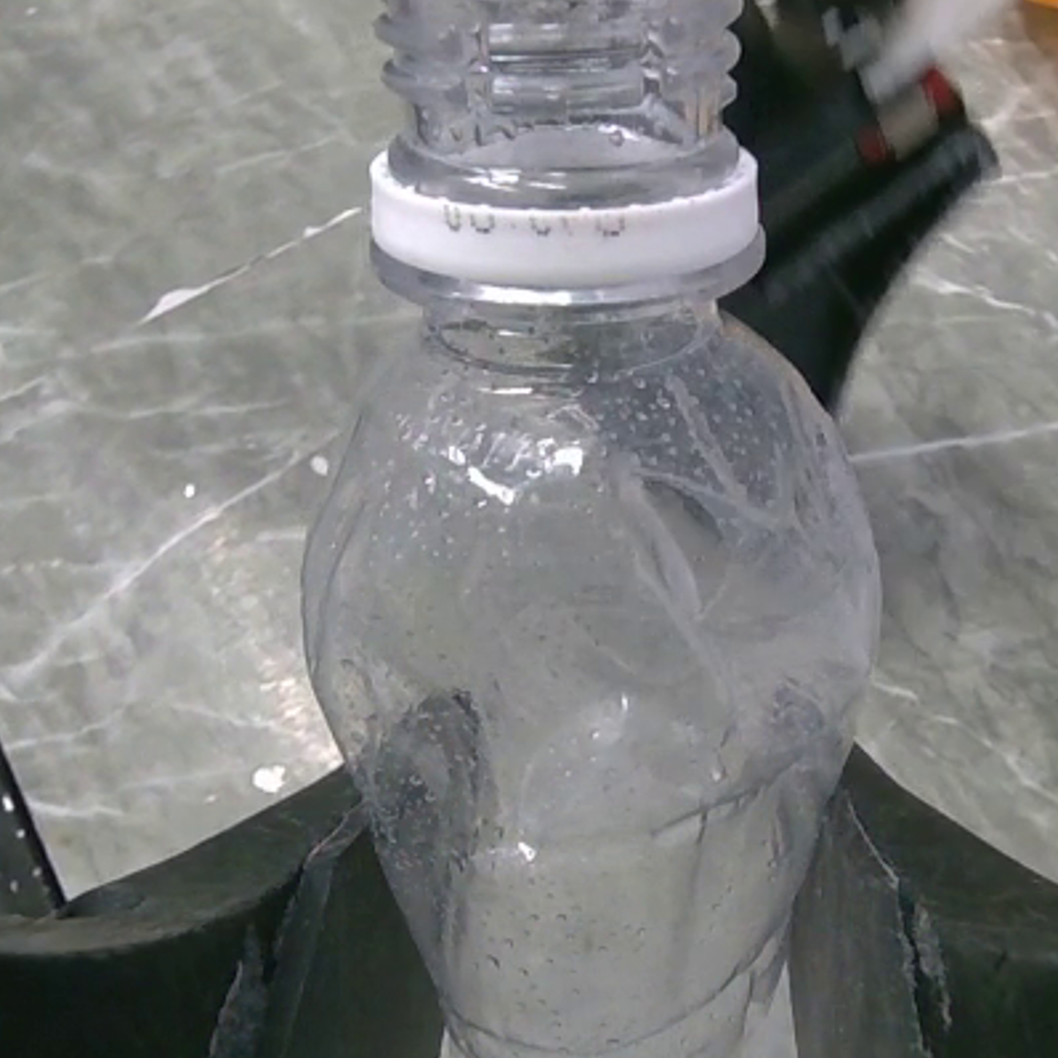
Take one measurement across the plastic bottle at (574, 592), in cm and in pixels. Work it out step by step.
Physical span ~ 5.4 cm
Opposite edges: (307, 592), (878, 592)
Span in the image = 878 - 307 = 571 px
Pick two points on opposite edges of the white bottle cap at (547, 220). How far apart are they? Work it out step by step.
Physical span ~ 2.9 cm
Opposite edges: (373, 220), (758, 220)
Span in the image = 758 - 373 = 385 px
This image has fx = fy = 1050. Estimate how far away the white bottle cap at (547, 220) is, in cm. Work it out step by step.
Depth = focal length * physical span / span in the image = 1050 * 2.9 / 385 = 7.9 cm
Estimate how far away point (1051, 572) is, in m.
0.347
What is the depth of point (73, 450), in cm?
36.3
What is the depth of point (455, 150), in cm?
7.3
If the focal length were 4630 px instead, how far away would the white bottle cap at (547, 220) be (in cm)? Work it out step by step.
Depth = focal length * physical span / span in the image = 4630 * 2.9 / 385 = 34.9 cm
